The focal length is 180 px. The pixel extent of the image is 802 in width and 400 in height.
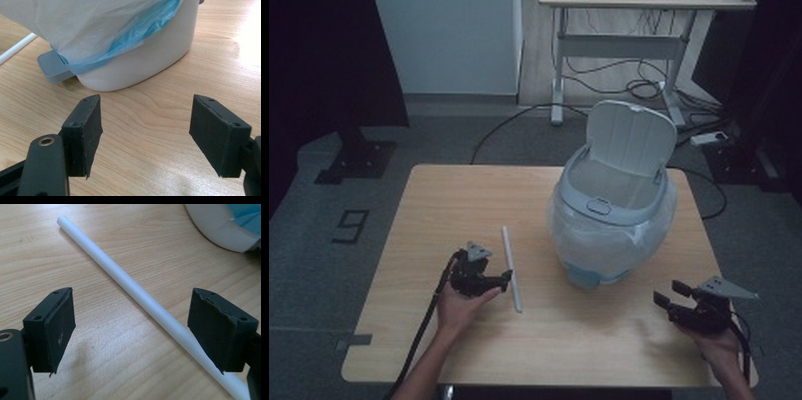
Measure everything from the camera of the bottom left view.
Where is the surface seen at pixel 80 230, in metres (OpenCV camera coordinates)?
(-0.054, -0.078, 0.190)

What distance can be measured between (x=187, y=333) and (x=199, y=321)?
1.67 inches

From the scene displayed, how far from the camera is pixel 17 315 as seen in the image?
0.14 metres

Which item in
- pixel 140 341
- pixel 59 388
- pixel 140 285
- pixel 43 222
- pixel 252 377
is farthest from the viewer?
pixel 43 222

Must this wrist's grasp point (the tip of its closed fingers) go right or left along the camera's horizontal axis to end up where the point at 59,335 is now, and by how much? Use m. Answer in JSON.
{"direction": "left", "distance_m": 0.032}

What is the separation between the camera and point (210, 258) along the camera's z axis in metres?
0.19

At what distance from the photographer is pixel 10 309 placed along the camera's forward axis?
136 mm

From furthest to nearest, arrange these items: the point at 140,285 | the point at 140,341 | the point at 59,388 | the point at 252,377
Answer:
the point at 140,285
the point at 140,341
the point at 59,388
the point at 252,377

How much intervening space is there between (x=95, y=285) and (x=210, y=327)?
0.337 feet

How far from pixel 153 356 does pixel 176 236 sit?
0.461 ft

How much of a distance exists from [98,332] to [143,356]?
3.8cm

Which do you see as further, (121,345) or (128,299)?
(128,299)

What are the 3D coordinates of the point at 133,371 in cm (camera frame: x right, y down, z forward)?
(0.2, 5.0, 12.6)

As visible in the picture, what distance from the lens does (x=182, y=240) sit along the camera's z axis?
0.662 ft

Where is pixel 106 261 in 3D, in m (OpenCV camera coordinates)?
(-0.022, -0.037, 0.161)

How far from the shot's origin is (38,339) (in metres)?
0.07

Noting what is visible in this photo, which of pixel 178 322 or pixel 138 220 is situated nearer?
pixel 178 322

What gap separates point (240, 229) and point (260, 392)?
0.523 ft

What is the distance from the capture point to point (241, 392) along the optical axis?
0.12 m

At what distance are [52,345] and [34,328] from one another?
0.01 m

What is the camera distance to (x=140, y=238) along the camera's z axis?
0.20 metres

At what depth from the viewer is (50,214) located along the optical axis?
0.20m

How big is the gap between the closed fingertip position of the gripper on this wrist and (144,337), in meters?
0.05

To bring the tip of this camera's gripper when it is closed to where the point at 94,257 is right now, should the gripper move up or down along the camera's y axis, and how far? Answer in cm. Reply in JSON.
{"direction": "up", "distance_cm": 3.8}

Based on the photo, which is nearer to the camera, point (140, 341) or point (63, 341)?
point (63, 341)

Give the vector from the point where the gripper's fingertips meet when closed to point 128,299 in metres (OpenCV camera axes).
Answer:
(-0.001, 0.003, 0.047)

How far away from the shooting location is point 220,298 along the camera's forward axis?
9.2 centimetres
